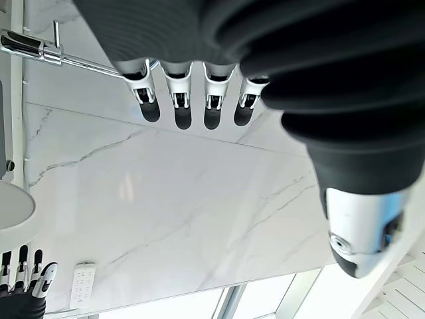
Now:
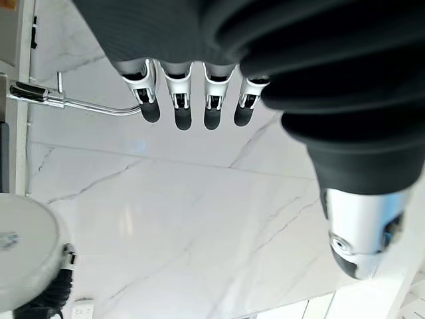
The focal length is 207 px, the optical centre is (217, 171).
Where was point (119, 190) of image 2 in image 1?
[121, 160]
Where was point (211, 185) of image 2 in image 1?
[216, 161]
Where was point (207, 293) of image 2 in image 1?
[204, 262]
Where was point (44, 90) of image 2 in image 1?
[39, 42]
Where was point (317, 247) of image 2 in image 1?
[313, 227]
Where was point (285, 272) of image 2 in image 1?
[279, 247]
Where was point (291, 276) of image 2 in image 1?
[284, 252]
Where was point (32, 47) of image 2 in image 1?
out of view
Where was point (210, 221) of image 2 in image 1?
[212, 196]
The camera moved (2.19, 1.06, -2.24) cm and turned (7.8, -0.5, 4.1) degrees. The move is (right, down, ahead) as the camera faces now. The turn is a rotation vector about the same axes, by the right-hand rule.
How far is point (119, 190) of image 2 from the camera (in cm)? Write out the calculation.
In image 1: (121, 160)
Lens distortion: small
With the camera's turn undone = (121, 160) rotated by (-7.8, 0.5, -4.1) degrees = (123, 195)
Parallax in y = 195 - 190 = 5 px, too small to triangulate
Depth ≈ 58.3 cm
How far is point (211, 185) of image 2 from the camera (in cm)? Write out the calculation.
In image 1: (216, 161)
Lens distortion: small
With the camera's turn undone = (216, 161) rotated by (-7.8, 0.5, -4.1) degrees = (218, 189)
Parallax in x = 218 - 211 = 7 px, too small to triangulate
Depth ≈ 69.6 cm
